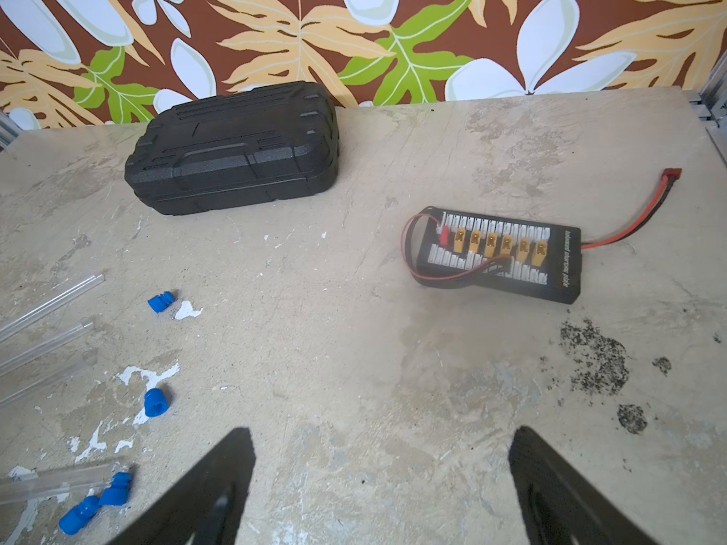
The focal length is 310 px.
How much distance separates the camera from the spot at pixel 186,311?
Roughly 337 mm
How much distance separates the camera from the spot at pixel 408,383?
Roughly 252 mm
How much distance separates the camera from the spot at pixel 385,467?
Roughly 227 mm
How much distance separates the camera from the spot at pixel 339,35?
Roughly 407 mm
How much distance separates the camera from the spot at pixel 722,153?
Roughly 297 mm
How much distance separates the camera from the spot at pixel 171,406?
Roughly 287 mm
